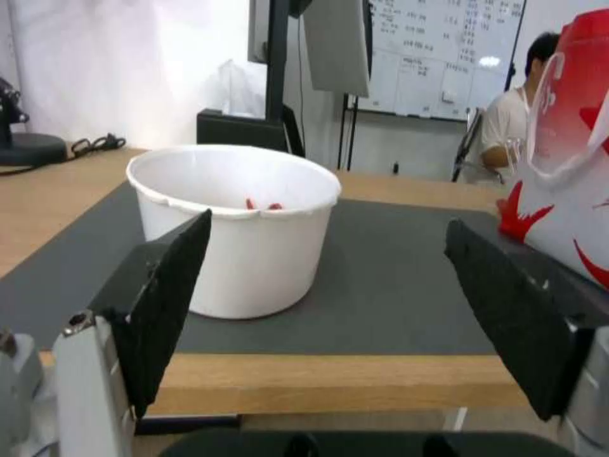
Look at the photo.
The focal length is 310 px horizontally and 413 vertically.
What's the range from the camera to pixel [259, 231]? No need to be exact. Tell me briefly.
Maybe 273 mm.
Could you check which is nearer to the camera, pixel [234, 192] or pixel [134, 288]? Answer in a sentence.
Pixel [134, 288] sits closer.
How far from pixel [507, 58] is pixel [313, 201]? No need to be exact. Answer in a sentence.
That's roughly 3345 mm.
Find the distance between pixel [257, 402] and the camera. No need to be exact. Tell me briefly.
Looks like 255 mm.
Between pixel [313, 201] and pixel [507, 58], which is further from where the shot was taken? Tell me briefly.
Pixel [507, 58].
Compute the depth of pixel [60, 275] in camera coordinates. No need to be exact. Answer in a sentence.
It's roughly 331 mm from the lens.
